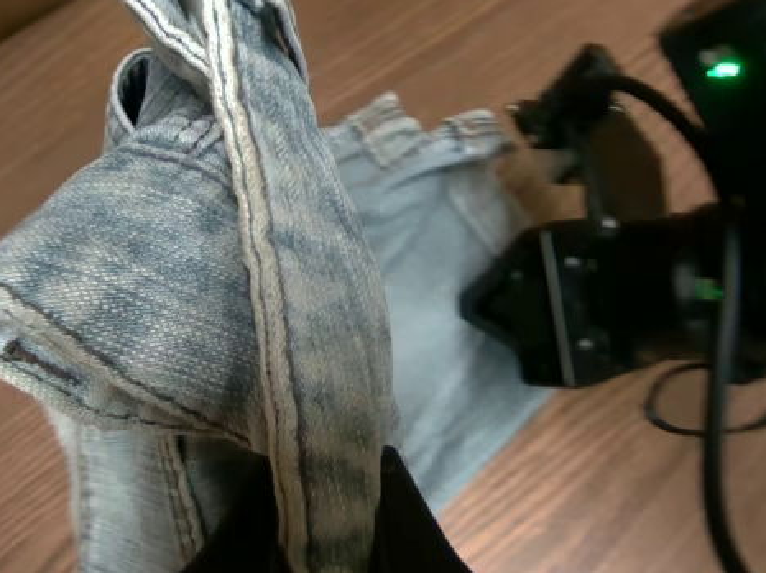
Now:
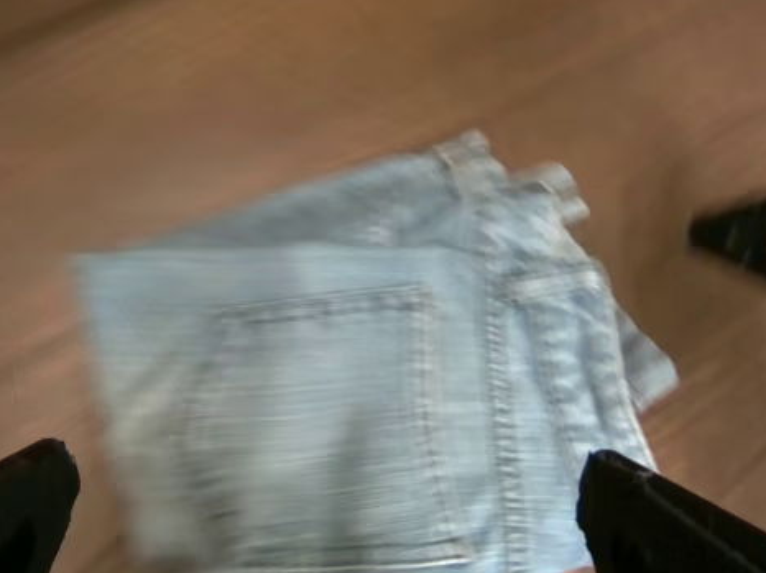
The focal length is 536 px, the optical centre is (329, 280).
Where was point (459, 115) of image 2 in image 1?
[363, 80]
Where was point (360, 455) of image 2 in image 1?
hidden
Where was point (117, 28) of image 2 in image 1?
[15, 58]
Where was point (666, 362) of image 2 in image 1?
hidden
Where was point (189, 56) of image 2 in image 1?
[86, 72]
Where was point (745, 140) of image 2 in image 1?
hidden
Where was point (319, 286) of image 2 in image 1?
hidden
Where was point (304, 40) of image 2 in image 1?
hidden
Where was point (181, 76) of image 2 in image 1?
[80, 92]
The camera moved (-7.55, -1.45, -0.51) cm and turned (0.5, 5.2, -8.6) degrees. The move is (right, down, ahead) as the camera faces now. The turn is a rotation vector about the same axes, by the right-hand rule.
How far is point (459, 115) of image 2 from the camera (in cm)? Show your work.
In image 1: (363, 80)
Lens distortion: small
With the camera's turn undone = (363, 80) rotated by (-0.5, -5.2, 8.6) degrees = (343, 90)
Disparity in x = 343 - 459 = -116 px
Pixels from centre = 343 - 329 = 14 px
Depth = (focal length · move right - pixels from centre · move ahead) / disparity = (536 · (-7.55) - 14 · (-0.51)) / (-116) = (-4046.8 - (-7.14)) / (-116) = -4039.66 / (-116) = 34.8 cm
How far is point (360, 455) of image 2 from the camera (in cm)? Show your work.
In image 1: hidden, so can't triangulate
Depth ≈ 29.7 cm
